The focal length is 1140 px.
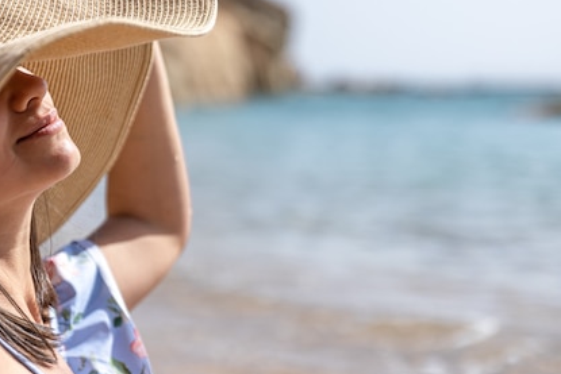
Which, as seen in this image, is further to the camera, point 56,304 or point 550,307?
point 550,307

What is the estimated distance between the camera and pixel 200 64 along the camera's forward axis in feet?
144

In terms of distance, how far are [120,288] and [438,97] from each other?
73.5 metres

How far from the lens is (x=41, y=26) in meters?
1.63

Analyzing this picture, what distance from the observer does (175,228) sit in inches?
86.3

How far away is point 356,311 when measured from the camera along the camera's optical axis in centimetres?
535

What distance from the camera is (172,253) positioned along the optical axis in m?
2.19

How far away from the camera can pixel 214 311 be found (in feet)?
17.3

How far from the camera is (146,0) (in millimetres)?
1724

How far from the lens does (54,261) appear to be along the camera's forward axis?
2028 mm

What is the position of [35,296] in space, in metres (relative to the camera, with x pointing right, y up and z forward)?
(-0.39, -0.18, 1.82)

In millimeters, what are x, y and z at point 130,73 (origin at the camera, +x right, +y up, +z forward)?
(-268, 203, 2028)

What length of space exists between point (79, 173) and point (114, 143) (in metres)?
0.09

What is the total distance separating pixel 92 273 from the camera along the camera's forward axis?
80.2 inches

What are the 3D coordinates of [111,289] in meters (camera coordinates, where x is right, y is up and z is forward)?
(-0.31, -0.19, 2.04)

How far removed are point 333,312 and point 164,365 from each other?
1.41m

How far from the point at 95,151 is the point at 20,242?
0.39 meters

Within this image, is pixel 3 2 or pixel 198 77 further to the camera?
pixel 198 77

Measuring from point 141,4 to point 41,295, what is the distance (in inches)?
19.8

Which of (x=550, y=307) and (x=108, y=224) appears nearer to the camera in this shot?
(x=108, y=224)

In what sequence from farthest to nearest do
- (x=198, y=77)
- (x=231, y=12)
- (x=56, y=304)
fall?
(x=231, y=12) > (x=198, y=77) > (x=56, y=304)

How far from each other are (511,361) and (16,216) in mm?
3099

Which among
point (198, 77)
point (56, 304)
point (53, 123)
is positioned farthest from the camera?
point (198, 77)
